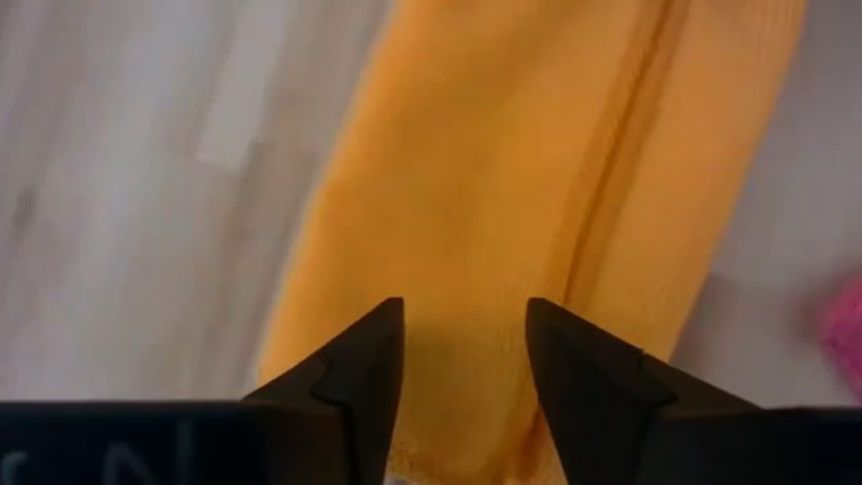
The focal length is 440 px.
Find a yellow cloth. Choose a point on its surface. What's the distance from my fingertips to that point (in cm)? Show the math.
Where the fingertips would meet: at (475, 322), depth ≈ 11.0 cm
Yellow cloth: at (558, 120), depth ≈ 13.4 cm
Forward = object depth - fingertip depth = 13.4 - 11.0 = 2.4 cm
Right of the fingertips ≈ 2.8 cm
Down from the fingertips ≈ -5.8 cm
Straight-line distance = √(forward² + right² + down²) = √(2.4² + 2.8² + (-5.8)²) = 6.9 cm
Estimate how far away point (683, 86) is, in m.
0.13
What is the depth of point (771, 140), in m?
0.12
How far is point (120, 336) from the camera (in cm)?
15.8
